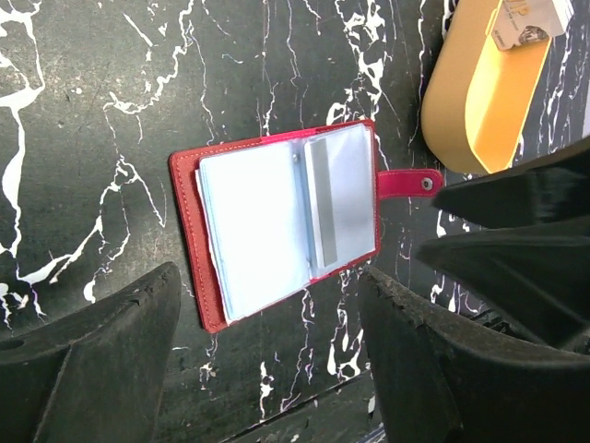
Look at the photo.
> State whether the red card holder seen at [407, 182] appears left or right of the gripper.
right
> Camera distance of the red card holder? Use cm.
29.9
